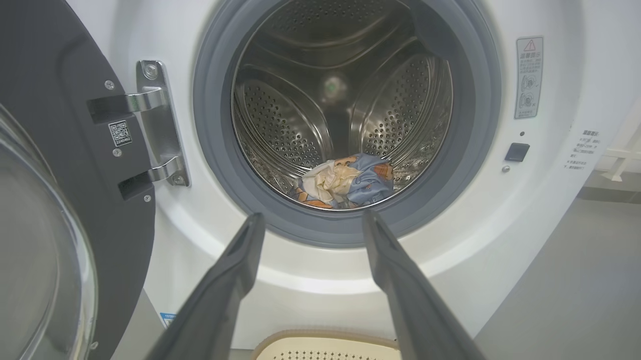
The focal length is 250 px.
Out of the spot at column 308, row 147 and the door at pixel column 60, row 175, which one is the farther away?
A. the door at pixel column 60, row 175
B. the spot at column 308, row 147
B
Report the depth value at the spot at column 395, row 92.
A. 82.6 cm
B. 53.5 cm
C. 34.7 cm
B
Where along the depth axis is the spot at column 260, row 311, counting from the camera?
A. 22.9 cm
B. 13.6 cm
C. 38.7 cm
C
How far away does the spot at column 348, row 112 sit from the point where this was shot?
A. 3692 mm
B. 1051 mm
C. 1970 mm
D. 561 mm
D
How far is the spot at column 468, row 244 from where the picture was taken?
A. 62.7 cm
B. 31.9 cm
B
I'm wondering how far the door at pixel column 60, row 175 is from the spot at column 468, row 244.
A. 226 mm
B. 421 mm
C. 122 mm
B
